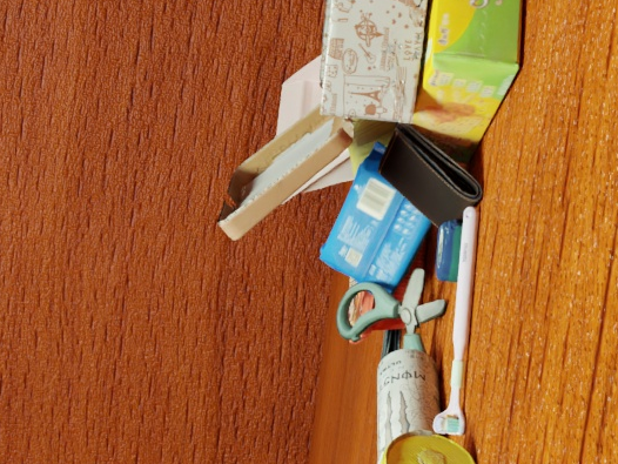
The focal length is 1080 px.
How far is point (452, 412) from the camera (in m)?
0.874
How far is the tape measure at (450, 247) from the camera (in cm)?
94.3
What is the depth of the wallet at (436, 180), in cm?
95.8
